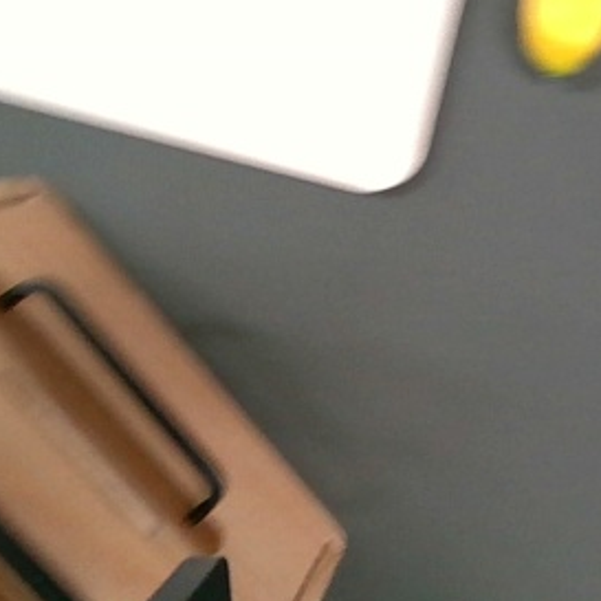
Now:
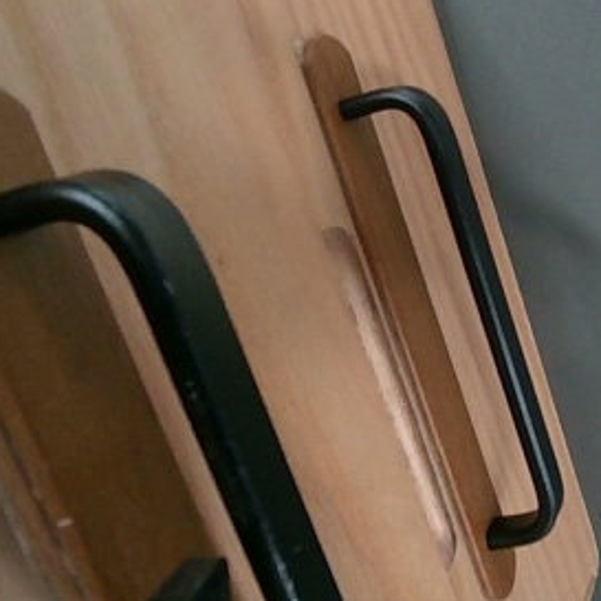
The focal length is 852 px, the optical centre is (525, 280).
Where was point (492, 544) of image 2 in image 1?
[190, 523]
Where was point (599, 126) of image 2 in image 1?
[211, 256]
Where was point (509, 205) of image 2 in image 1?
[181, 327]
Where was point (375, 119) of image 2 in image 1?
[27, 302]
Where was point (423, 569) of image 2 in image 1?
[125, 537]
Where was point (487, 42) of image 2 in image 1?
[122, 233]
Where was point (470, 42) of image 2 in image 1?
[111, 237]
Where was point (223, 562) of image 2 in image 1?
on the gripper
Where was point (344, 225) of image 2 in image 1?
[17, 369]
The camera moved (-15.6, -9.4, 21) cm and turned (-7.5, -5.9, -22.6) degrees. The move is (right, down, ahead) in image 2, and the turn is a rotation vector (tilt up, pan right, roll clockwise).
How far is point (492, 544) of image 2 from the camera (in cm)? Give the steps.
Same point in image 1: (190, 523)
Lens distortion: small
With the camera's turn undone = (190, 523) rotated by (7.5, 5.9, 22.6) degrees = (249, 281)
Parallax in y = 281 - 544 = -263 px
Pixels from centre = 281 - 280 = 1 px
Depth = (focal length · move down - pixels from centre · move ahead) / parallax = (852 · (-9.4) - 1 · 21) / (-263) = (-8008.8 - 21) / (-263) = -8029.8 / (-263) = 30.5 cm
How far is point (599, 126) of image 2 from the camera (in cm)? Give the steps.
Same point in image 1: (211, 256)
Lens distortion: small
With the camera's turn undone = (211, 256) rotated by (7.5, 5.9, 22.6) degrees = (354, 47)
Parallax in x = 354 - 599 = -245 px
Pixels from centre = 354 - 525 = -171 px
Depth = (focal length · move right - pixels from centre · move ahead) / parallax = (852 · (-15.6) - (-171) · 21) / (-245) = (-13291.2 - (-3591)) / (-245) = -9700.2 / (-245) = 39.6 cm
